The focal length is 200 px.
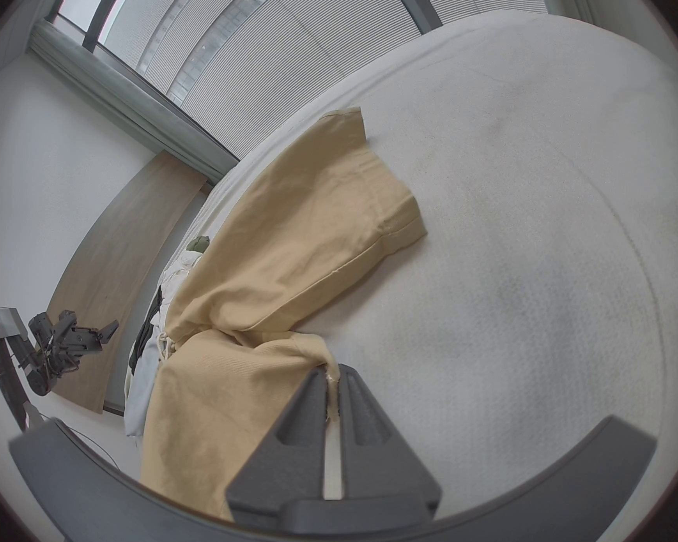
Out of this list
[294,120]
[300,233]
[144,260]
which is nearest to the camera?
[300,233]

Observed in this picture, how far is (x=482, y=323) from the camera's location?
72 millimetres

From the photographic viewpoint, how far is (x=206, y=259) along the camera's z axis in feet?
0.617

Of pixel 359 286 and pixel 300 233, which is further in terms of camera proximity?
pixel 300 233

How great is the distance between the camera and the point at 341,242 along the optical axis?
0.367 feet

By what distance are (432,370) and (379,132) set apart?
0.797 ft

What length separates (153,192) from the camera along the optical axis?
0.845 meters

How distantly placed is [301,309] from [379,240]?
0.065 metres

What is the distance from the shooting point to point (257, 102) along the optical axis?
87.5 centimetres

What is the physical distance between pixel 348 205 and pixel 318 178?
0.066m

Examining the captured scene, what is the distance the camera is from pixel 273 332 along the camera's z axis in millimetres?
128

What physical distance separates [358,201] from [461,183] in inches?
3.10

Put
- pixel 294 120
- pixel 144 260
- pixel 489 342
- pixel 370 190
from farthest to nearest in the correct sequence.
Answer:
1. pixel 144 260
2. pixel 294 120
3. pixel 370 190
4. pixel 489 342

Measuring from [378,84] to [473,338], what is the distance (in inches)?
18.80

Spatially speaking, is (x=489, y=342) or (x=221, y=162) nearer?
(x=489, y=342)

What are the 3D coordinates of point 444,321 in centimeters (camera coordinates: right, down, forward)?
(4.6, 2.3, 8.2)

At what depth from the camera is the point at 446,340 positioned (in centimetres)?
7.8

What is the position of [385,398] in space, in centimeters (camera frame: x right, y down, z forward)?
(2.1, 5.8, 8.2)

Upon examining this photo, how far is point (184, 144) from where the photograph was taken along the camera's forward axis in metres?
0.909

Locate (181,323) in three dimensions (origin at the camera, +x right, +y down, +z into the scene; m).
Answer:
(-0.168, 0.059, 0.179)

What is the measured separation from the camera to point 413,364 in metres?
0.082

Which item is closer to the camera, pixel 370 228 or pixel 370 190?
pixel 370 228

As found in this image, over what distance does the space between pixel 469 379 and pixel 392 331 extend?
1.61 inches
